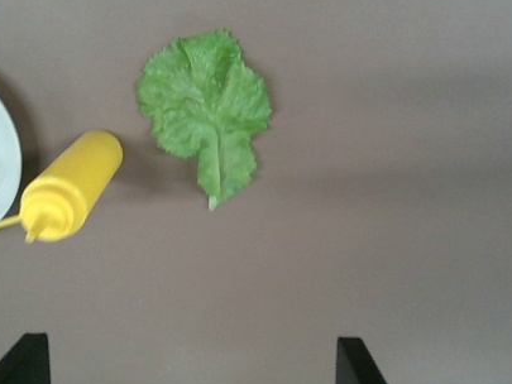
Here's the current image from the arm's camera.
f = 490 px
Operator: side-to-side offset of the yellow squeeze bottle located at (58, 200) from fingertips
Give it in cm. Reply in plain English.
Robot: Roughly 10.6 centimeters to the left for the yellow squeeze bottle located at (58, 200).
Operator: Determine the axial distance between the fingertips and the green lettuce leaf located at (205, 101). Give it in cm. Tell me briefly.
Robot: Close to 29.6 centimeters.
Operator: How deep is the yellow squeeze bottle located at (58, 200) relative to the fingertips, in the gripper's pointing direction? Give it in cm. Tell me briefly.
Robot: About 18.1 centimeters along the axis.
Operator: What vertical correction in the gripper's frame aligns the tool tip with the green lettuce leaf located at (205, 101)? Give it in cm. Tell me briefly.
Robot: Move 8.9 centimeters up.
